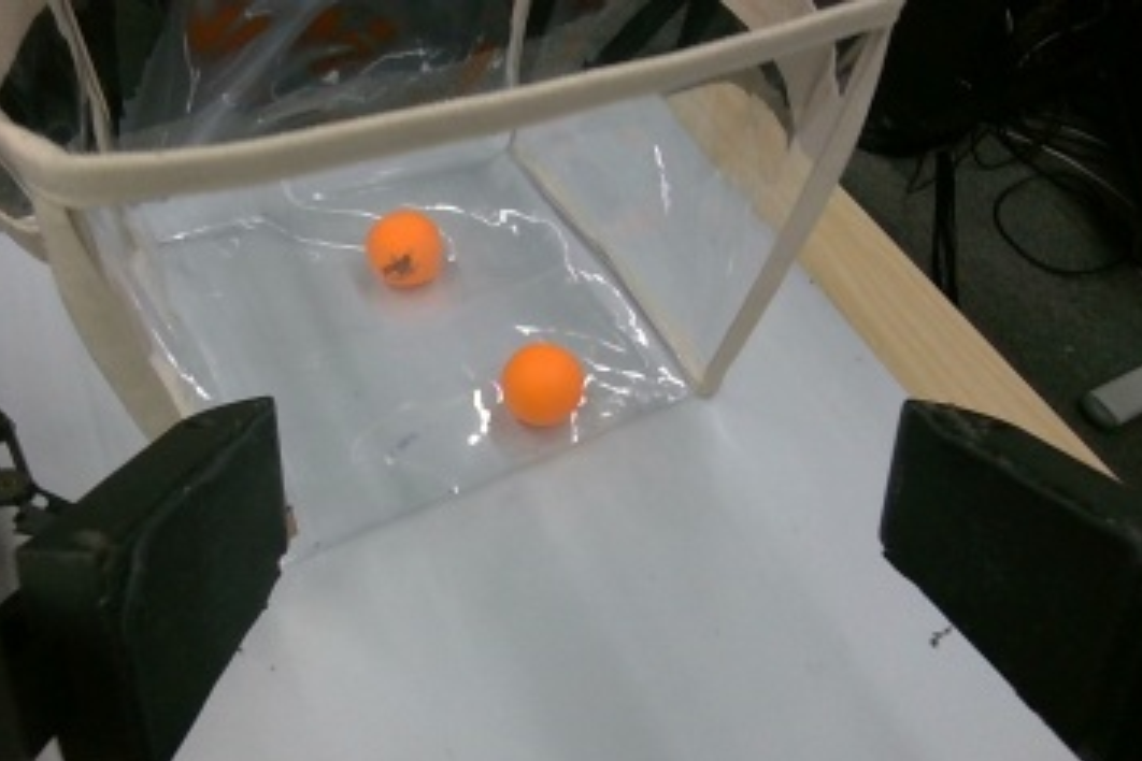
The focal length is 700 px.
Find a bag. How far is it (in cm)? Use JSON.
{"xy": [404, 124], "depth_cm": 14.8}
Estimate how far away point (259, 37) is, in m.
0.304
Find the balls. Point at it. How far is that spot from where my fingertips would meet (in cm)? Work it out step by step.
Where the fingertips would meet: at (580, 427), depth ≈ 11.2 cm
Balls: at (404, 249), depth ≈ 38.6 cm
Ahead = object depth − fingertip depth = 38.6 − 11.2 = 27.4 cm
Right of the fingertips ≈ -7.5 cm
Down from the fingertips ≈ -8.1 cm
Straight-line distance = √(ahead² + right² + down²) = √(27.4² + (-7.5)² + (-8.1)²) = 29.5 cm
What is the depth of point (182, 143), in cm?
33.9
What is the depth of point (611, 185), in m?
0.441
